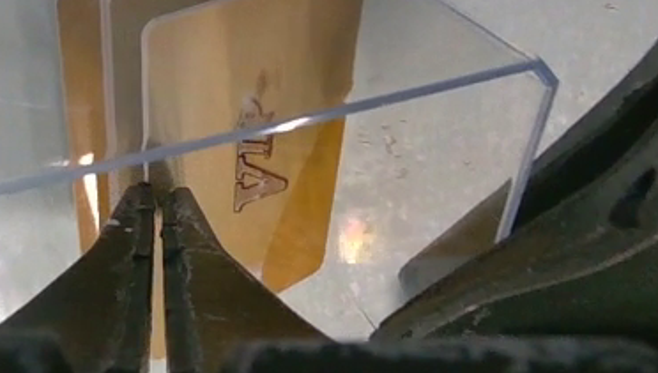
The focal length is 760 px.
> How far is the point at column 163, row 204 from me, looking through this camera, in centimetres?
13.3 cm
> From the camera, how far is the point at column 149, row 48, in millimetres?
144 mm
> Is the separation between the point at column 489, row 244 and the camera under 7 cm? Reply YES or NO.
NO
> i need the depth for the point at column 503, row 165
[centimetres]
21.8 cm
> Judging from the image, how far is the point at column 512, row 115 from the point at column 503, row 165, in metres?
0.016 m
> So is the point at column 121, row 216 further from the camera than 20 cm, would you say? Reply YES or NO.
NO
